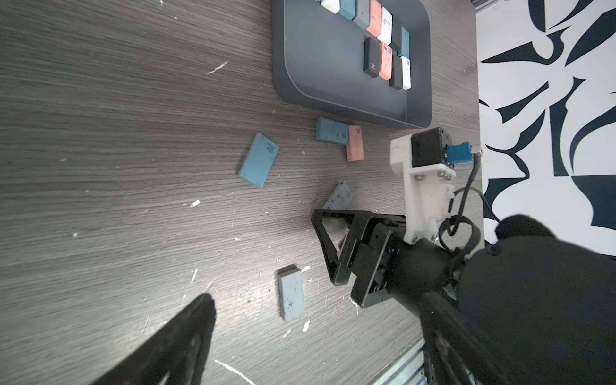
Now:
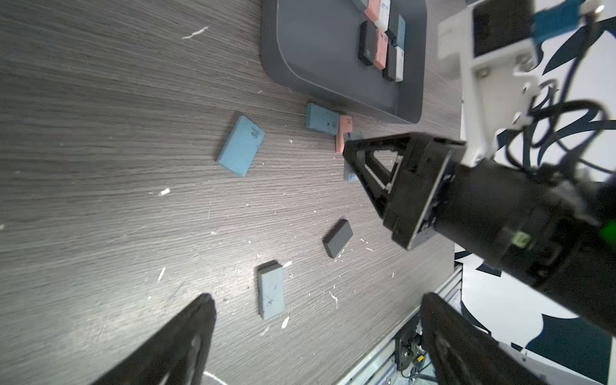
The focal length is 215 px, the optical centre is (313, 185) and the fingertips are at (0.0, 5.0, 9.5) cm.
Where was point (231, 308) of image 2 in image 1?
[254, 309]
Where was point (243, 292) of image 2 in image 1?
[265, 294]
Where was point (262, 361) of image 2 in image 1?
[285, 362]
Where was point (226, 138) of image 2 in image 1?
[245, 154]
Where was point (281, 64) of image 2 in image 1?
[291, 88]
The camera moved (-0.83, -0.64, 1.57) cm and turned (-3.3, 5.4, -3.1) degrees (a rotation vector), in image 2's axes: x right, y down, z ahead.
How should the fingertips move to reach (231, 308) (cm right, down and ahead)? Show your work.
In image 1: (254, 309)
Lens distortion: small
Without the rotation = (254, 309) rotated by (3.3, -5.4, 3.1) degrees = (227, 293)
Shift in y = 293 - 308 = -15 px
Pixels from centre = 293 - 185 = 108 px
Depth = (focal length * move down - pixels from centre * move ahead) / shift = (215 * (-0.64) - 108 * 1.57) / (-15) = (-137.6 - 169.56) / (-15) = -307.16 / (-15) = 20.5 cm
Right of the camera ~ -7.9 cm
Down from the camera ~ 11.0 cm
From the fingertips = (right, down, depth) - fingertips = (-7.9, 11.0, 20.5) - (0.0, 5.0, 9.5) = (-7.9, 6.0, 11.0) cm
Between the fingers? no
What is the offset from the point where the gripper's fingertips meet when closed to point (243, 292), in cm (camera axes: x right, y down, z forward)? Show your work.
In image 1: (265, 294)
Lens distortion: small
Without the rotation = (265, 294) rotated by (3.3, -5.4, 3.1) degrees = (239, 278)
Shift in y = 278 - 292 = -14 px
Pixels from centre = 278 - 185 = 93 px
Depth = (focal length * move down - pixels from centre * move ahead) / shift = (215 * (-0.64) - 93 * 1.57) / (-14) = (-137.6 - 146.01) / (-14) = -283.61 / (-14) = 20.3 cm
Right of the camera ~ -6.6 cm
Down from the camera ~ 9.5 cm
From the fingertips = (right, down, depth) - fingertips = (-6.6, 9.5, 20.3) - (0.0, 5.0, 9.5) = (-6.6, 4.5, 10.8) cm
Between the fingers? no
